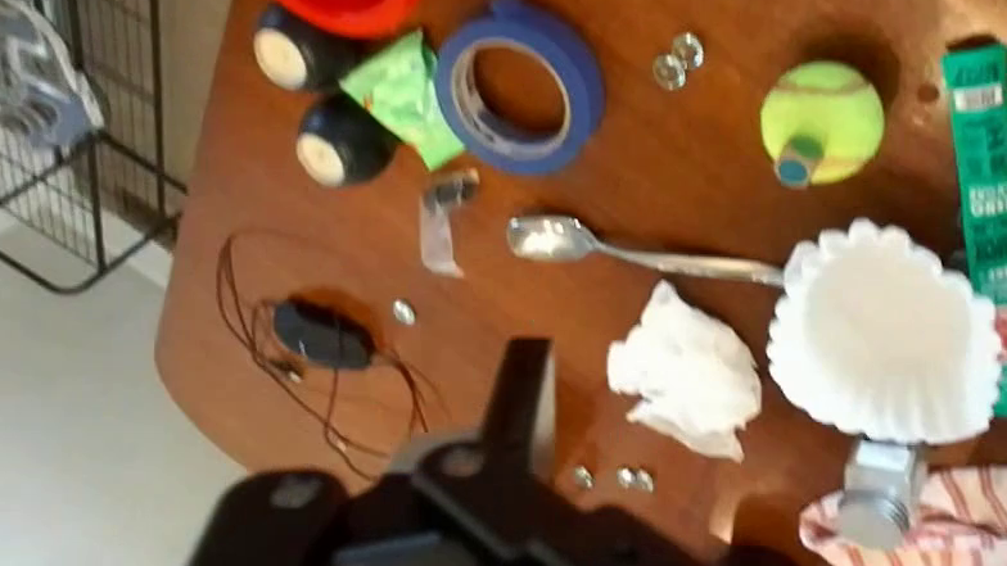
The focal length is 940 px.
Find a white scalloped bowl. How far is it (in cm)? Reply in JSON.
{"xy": [881, 353], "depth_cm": 61.7}
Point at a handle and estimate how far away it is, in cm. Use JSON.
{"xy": [704, 266], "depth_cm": 63.6}
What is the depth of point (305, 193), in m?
0.791
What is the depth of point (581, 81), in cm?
55.1
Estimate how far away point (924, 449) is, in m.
0.604
